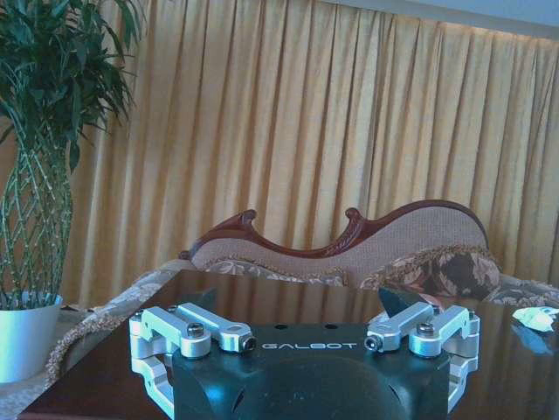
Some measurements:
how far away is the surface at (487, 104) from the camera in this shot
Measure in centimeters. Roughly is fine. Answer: 249 centimeters
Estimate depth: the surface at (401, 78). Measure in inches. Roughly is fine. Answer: 95 inches
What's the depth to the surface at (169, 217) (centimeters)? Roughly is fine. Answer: 237 centimeters
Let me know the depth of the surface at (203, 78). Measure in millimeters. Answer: 2318 millimeters
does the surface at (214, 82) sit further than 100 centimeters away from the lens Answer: yes
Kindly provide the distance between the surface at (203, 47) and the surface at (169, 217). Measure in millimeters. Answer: 1172 millimeters
